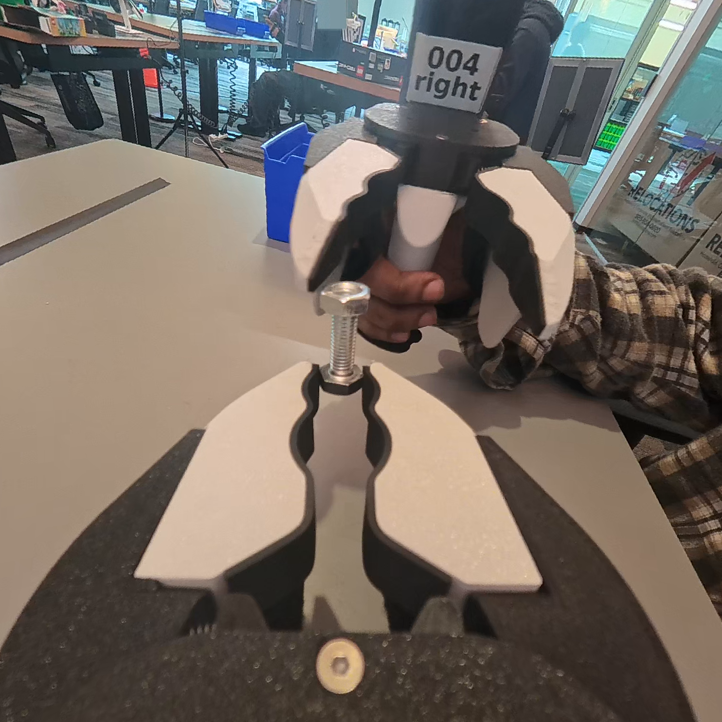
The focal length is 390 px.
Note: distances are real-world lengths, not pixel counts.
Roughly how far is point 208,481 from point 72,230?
476 mm

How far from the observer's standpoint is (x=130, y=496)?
0.236 feet

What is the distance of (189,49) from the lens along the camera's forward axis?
9.233 ft

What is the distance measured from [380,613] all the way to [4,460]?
22.2 centimetres

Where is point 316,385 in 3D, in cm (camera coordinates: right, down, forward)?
(-1.4, 0.9, 12.2)

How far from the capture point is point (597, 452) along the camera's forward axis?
326 mm

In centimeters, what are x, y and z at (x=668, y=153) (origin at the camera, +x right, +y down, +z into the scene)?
(233.9, -154.9, 328.9)

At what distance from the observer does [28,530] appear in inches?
7.07

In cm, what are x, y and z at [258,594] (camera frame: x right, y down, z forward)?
(-1.8, 4.1, 6.4)

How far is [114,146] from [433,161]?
2.355 feet

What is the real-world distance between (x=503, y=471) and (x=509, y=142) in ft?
0.530

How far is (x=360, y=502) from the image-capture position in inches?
9.31

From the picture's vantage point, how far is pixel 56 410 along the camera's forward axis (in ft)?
0.784

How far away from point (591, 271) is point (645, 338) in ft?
0.252

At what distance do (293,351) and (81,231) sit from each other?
0.954 ft

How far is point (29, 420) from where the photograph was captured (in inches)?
9.01

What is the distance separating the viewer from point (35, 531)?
0.591 ft

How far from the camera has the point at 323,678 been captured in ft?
0.147
